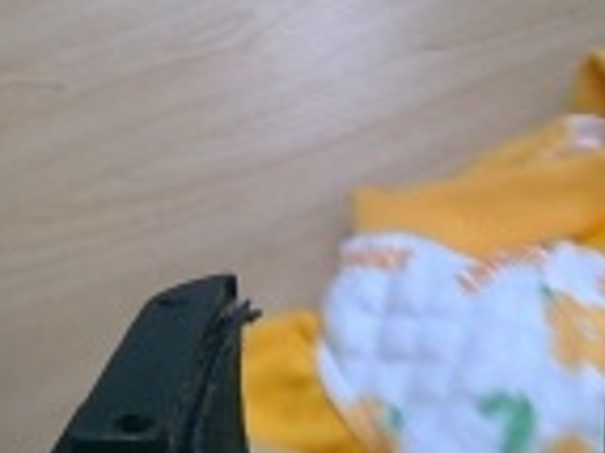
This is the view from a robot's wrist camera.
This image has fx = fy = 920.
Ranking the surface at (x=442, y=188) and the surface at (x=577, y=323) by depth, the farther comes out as the surface at (x=442, y=188).
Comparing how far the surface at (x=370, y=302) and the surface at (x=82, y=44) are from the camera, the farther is the surface at (x=82, y=44).
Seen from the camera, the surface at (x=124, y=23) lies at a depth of 33.5 centimeters.
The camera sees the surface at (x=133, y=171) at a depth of 28.5 centimeters.
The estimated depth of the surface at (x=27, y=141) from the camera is 29.4 centimeters.
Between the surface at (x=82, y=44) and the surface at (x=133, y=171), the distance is 6.7 centimeters.
